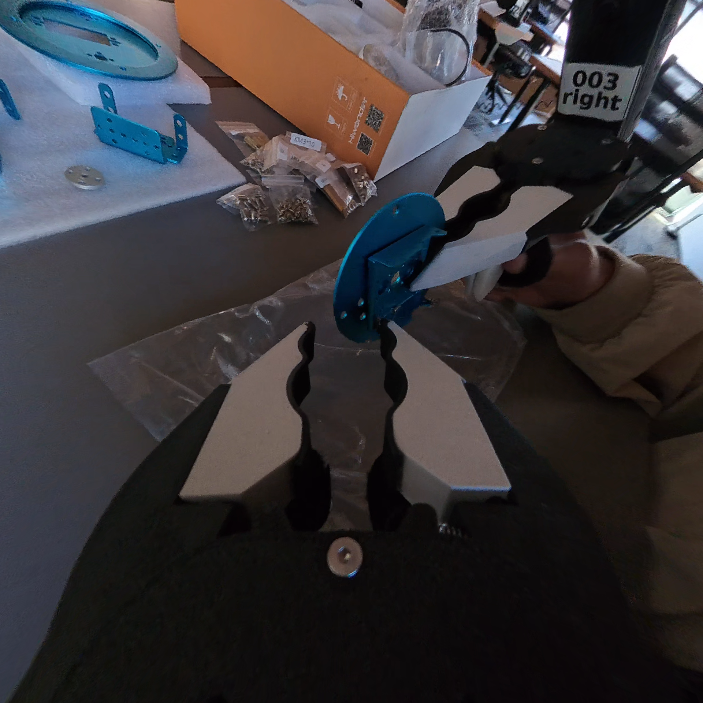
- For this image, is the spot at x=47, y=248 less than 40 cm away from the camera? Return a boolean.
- true
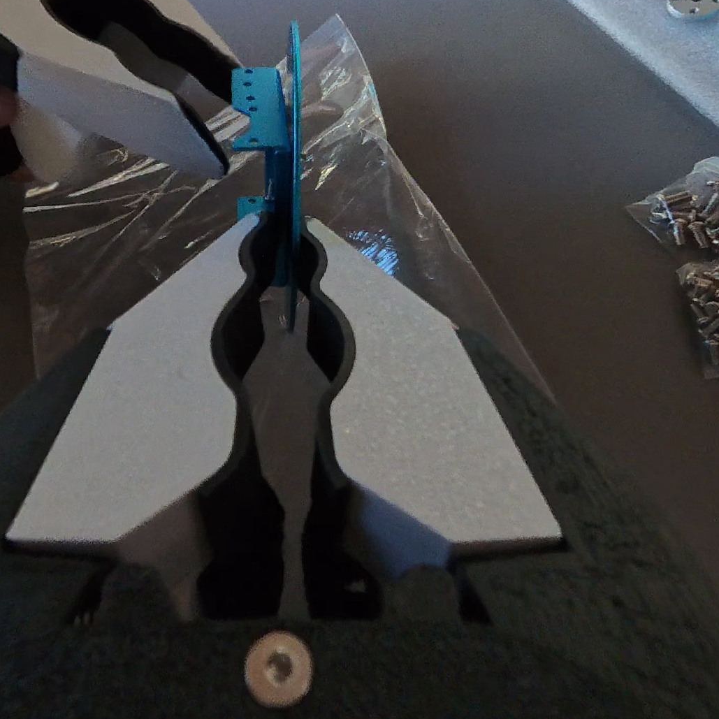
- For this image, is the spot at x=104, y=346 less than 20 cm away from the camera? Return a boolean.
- true
